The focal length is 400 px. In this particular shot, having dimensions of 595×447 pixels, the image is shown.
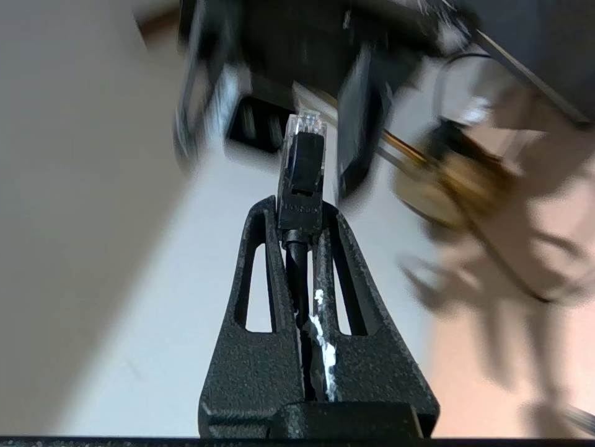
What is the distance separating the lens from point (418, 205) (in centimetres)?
57.8

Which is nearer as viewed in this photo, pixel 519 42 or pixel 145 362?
pixel 145 362

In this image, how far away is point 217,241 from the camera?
0.405 meters

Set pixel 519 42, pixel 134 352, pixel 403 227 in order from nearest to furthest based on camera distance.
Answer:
pixel 134 352, pixel 519 42, pixel 403 227

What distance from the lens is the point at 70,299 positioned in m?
0.318

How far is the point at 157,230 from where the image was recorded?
37.5cm

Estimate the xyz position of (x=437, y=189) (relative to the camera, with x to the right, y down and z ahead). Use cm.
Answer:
(18.2, -4.5, 55.2)

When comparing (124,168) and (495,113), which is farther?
(495,113)

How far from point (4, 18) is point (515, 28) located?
1.679 feet

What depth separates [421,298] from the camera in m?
0.567

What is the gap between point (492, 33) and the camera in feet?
1.459

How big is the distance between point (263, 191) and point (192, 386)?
0.218 metres

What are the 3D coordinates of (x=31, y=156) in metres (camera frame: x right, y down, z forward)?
(-0.234, -0.059, 0.331)

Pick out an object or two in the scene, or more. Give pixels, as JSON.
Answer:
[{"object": "connector", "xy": [302, 155]}]

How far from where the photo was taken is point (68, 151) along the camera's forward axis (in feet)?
1.154

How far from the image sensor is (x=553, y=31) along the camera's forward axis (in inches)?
17.41

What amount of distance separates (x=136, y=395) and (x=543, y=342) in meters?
0.403

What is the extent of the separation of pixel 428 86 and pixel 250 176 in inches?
16.85
